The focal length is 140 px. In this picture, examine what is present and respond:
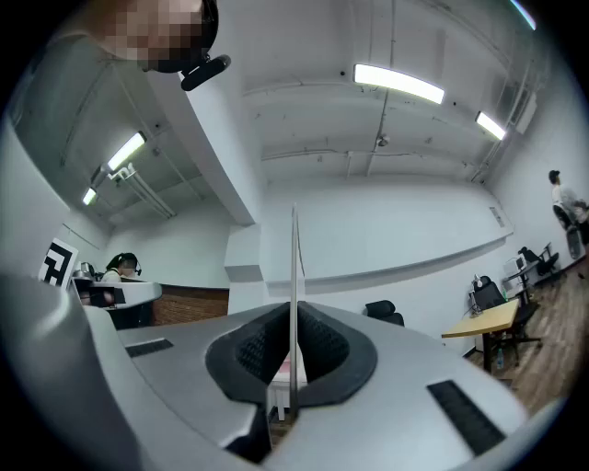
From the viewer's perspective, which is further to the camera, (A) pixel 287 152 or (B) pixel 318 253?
(A) pixel 287 152

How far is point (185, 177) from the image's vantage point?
6.499 ft

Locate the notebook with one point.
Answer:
(293, 267)

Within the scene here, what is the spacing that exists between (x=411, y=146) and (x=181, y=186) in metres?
4.235

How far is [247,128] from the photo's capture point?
56.97 inches

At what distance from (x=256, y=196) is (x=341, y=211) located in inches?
45.21

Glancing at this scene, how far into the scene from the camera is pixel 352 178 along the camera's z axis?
7.008 feet

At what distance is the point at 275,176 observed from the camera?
2207 millimetres

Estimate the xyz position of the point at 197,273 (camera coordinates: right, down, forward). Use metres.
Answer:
(-1.316, 0.533, 1.594)

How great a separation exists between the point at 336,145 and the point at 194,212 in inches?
106.71

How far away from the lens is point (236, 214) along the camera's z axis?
1471mm

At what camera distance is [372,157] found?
1.826m

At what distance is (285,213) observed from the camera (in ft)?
6.221

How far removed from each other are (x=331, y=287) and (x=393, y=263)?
0.749 metres

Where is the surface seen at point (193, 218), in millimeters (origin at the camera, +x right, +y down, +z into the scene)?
(-1824, -275, 2149)

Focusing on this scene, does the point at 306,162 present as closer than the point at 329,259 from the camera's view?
No

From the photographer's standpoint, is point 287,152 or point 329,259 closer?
point 329,259

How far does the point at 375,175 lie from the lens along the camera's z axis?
2130mm
